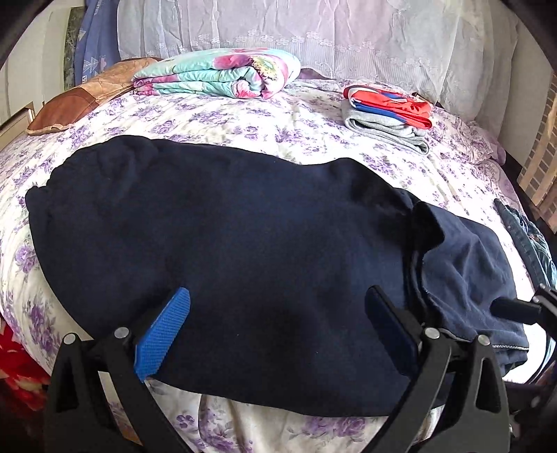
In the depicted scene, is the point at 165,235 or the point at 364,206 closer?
the point at 165,235

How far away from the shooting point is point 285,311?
119mm

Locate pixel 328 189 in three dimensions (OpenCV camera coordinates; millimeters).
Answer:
(49, -37, 197)

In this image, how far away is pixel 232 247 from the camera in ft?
0.45

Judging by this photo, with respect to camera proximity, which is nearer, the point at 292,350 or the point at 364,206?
the point at 292,350

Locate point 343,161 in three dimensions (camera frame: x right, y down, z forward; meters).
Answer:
(0.075, -0.075, 0.225)

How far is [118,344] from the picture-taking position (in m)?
0.06

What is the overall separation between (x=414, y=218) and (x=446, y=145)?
66.6 centimetres

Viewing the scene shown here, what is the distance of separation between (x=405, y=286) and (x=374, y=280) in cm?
3.5

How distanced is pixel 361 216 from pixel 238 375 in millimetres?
155

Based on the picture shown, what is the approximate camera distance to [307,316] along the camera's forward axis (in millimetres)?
119

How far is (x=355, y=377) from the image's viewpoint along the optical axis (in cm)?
9.8

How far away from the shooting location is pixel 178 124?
30.3 cm

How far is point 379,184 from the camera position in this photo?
20.2 cm

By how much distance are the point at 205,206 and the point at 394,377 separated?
0.18m

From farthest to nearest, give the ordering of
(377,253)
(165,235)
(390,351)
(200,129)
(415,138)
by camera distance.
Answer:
(415,138), (200,129), (377,253), (165,235), (390,351)

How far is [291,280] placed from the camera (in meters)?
0.13

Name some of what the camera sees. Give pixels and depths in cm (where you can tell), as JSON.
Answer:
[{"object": "folded floral quilt", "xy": [222, 71], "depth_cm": 40.9}, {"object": "brown pillow", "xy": [72, 101]}, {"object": "bed", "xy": [285, 118], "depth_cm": 37.6}]
